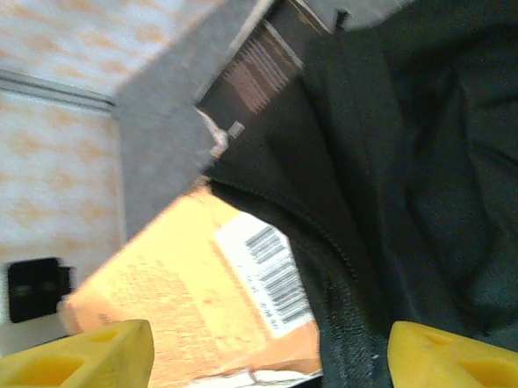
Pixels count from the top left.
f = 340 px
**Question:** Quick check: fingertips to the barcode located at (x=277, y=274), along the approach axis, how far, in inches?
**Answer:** That'd be 2 inches.

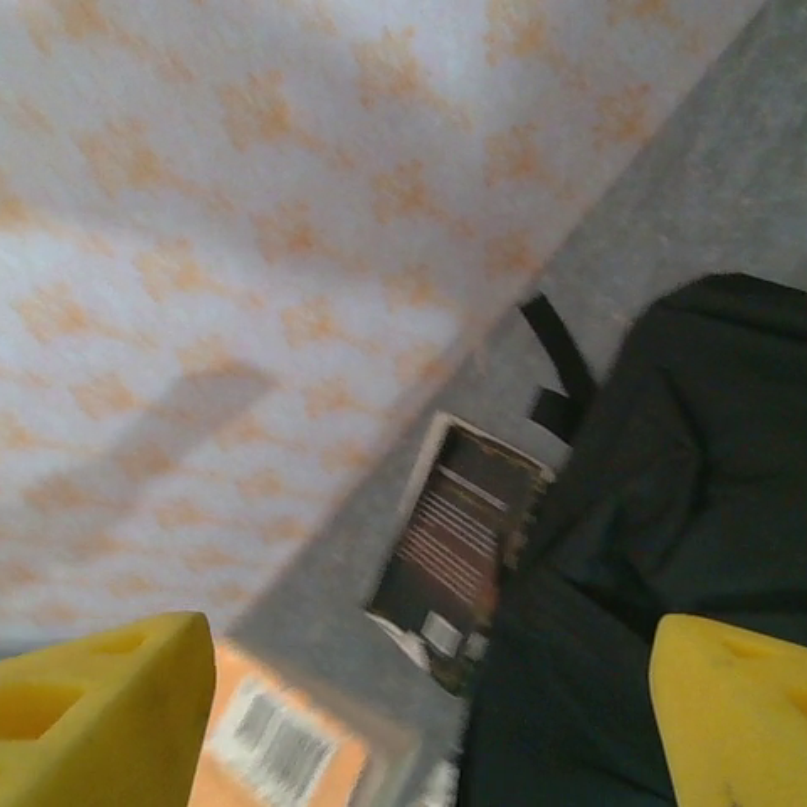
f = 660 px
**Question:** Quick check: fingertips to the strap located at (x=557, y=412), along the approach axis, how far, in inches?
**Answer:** That'd be 15 inches.

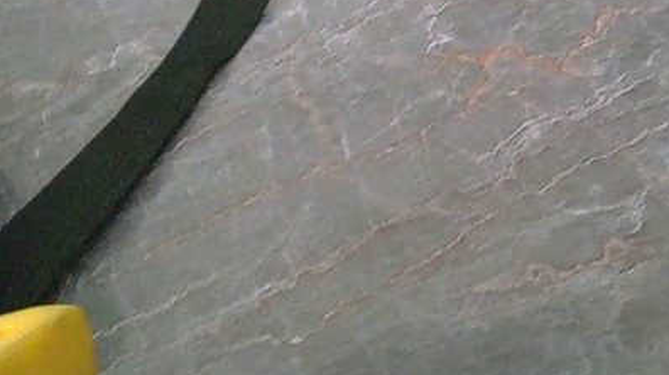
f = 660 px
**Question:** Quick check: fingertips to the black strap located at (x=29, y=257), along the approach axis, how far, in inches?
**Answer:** That'd be 3 inches.

